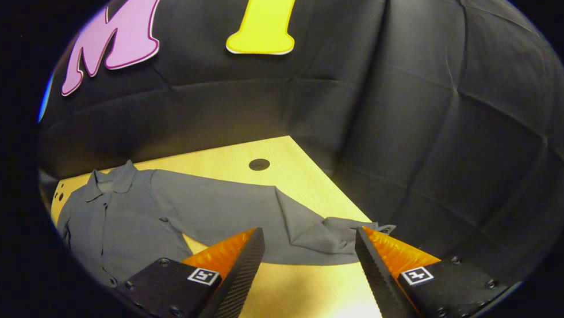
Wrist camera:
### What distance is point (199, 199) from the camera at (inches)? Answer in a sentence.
The z-distance from the camera to point (199, 199) is 13.4 inches.

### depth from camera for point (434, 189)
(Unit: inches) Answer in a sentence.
In this image, the depth of point (434, 189) is roughly 15.5 inches.

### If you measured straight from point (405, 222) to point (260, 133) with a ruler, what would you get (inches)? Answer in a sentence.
In the real scene, point (405, 222) and point (260, 133) are separated by 23.0 inches, point to point.

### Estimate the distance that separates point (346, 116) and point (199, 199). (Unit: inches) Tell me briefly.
Straight-line distance, point (346, 116) to point (199, 199): 20.5 inches.

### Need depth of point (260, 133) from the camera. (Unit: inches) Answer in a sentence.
The estimated depth of point (260, 133) from the camera is 22.7 inches.

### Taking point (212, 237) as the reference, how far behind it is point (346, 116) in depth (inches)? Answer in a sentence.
Taking point (212, 237) as the reference, point (346, 116) is farther away by 12.8 inches.

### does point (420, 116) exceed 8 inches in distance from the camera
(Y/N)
Y

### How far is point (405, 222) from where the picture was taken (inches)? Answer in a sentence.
Seen from the camera, point (405, 222) lies at a depth of 18.9 inches.

